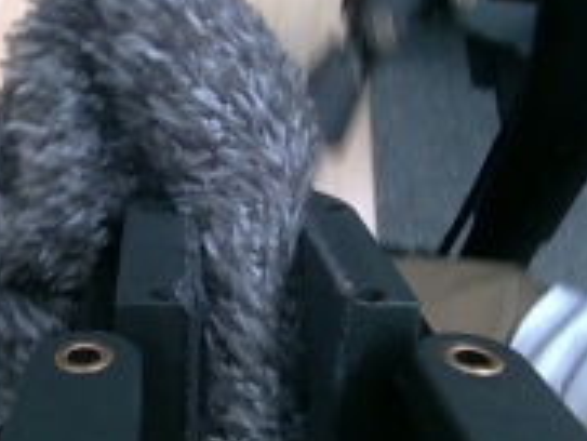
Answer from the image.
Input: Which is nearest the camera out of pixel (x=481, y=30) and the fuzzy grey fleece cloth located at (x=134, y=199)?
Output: The fuzzy grey fleece cloth located at (x=134, y=199)
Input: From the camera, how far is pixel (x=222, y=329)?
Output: 0.090 m
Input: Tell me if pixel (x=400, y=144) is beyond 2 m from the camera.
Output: No
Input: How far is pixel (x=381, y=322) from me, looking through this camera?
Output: 0.079 m
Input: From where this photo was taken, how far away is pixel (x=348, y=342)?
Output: 0.080 m
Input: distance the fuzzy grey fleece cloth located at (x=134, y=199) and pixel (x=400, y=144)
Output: 1.301 m
